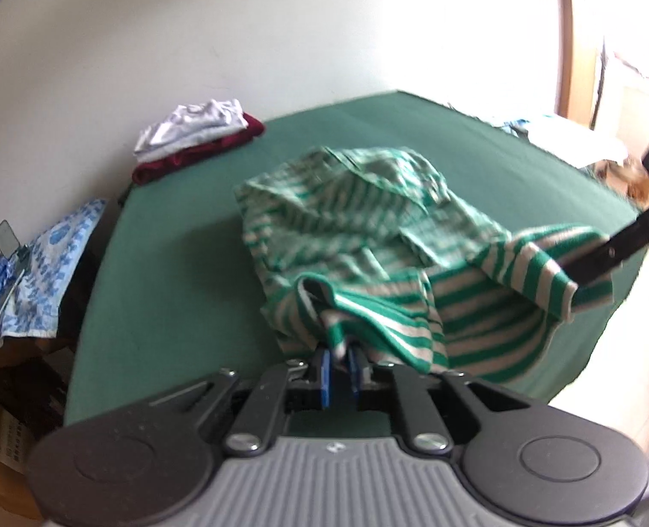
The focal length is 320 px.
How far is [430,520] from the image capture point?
38 mm

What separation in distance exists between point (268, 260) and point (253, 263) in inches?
1.69

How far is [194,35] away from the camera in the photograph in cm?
59.1

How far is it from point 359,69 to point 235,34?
1.239 ft

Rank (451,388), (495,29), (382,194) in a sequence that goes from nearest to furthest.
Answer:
(451,388) < (382,194) < (495,29)

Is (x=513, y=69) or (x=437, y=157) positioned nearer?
(x=437, y=157)

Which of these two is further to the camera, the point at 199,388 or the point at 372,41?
the point at 372,41

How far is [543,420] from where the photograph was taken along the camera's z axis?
2.13 inches

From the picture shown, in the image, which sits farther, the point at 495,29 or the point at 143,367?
the point at 495,29

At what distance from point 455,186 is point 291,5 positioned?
2.233 ft

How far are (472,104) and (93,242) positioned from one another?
4.557 ft

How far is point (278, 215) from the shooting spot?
1.080ft

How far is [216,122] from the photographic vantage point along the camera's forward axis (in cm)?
59.5

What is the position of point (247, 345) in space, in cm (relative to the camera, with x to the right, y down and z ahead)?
(-6.6, 6.9, 25.6)

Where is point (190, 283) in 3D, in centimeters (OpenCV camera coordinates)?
(-14.9, 2.1, 33.0)

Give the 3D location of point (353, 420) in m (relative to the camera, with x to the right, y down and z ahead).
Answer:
(0.018, 0.101, 0.186)

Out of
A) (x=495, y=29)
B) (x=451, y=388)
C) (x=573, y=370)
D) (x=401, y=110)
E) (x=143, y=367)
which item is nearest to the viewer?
(x=451, y=388)

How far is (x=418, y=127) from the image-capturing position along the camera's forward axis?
0.595 meters

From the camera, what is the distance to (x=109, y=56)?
51.9 centimetres

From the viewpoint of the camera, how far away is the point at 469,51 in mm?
878

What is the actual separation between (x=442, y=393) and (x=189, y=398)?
0.070 metres

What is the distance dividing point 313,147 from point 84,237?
20.57 inches

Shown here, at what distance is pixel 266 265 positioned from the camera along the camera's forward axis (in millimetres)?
301
